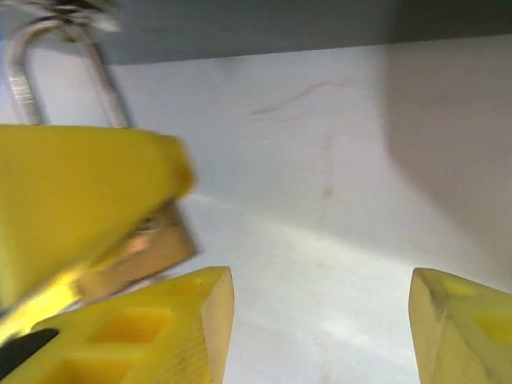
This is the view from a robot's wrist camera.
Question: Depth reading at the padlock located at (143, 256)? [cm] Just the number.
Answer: 9.3

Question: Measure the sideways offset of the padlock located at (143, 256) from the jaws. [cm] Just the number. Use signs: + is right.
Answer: -4.1

